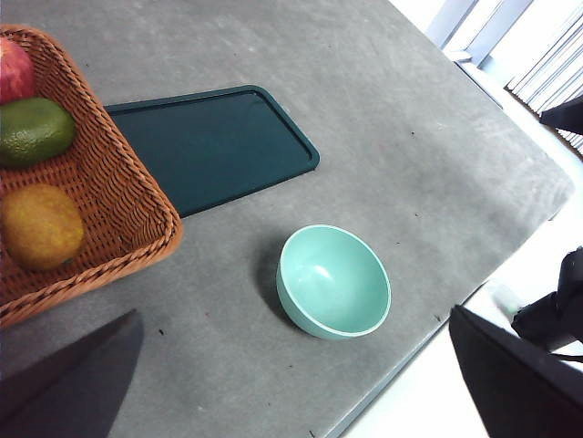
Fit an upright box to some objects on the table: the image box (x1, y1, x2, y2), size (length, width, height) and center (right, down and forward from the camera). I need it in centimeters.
1. mint green bowl: [277, 224, 391, 339]; [11.8, 11.7, 5.1]; [3.5, 7.1, 42.5] cm

